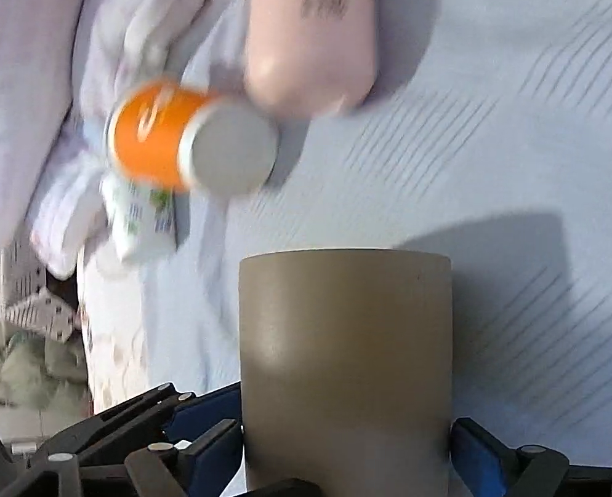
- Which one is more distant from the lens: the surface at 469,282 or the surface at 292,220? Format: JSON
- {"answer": "surface at 292,220"}
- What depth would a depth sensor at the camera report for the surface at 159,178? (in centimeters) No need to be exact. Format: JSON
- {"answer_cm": 29}
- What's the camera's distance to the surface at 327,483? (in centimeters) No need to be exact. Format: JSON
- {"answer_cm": 10}
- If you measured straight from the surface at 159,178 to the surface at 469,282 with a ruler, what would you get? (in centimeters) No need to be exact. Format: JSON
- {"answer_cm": 21}
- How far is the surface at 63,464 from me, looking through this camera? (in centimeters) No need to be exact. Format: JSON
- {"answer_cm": 8}
